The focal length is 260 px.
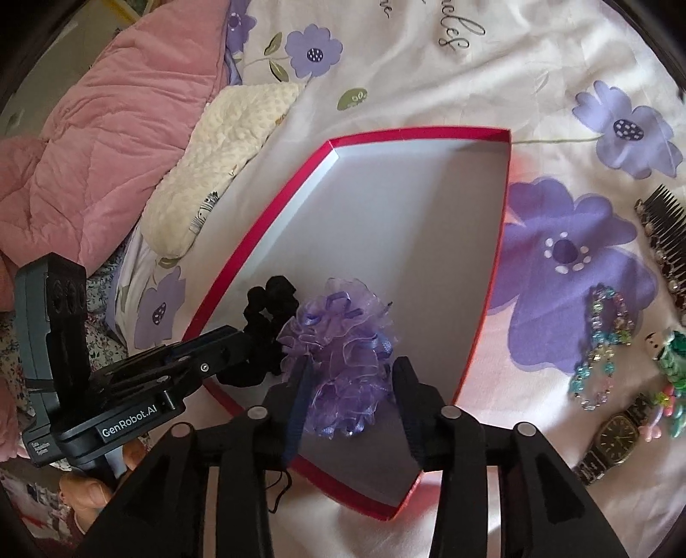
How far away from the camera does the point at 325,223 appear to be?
0.24 metres

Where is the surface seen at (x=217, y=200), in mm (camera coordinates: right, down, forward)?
(-225, -162, 395)

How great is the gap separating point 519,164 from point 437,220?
10.4 cm

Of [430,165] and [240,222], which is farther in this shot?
[240,222]

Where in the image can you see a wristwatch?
(613, 438)

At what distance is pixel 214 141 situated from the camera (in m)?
0.45

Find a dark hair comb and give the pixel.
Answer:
(665, 232)

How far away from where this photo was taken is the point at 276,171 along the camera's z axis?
1.116 feet

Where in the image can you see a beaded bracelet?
(605, 344)

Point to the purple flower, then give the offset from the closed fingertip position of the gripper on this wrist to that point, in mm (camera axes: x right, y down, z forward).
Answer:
[343,344], offset (-3, -13, -6)

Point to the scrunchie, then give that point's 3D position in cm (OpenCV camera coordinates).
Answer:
(266, 313), at (-6.1, 1.4, 19.2)

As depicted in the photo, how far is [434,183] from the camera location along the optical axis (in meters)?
0.21

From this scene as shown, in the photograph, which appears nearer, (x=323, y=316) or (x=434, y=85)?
(x=323, y=316)

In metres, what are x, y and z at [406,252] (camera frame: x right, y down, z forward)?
(0.041, -0.030, 0.183)

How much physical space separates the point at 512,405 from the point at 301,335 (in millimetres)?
122

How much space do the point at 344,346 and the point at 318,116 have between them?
16.08 inches

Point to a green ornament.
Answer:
[669,356]

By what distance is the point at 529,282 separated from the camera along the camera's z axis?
137 mm

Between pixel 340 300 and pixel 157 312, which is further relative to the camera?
pixel 157 312

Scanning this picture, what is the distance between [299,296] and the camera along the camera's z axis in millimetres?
206

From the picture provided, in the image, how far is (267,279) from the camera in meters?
0.23

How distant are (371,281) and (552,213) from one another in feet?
0.49

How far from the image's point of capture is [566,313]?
4.65 inches
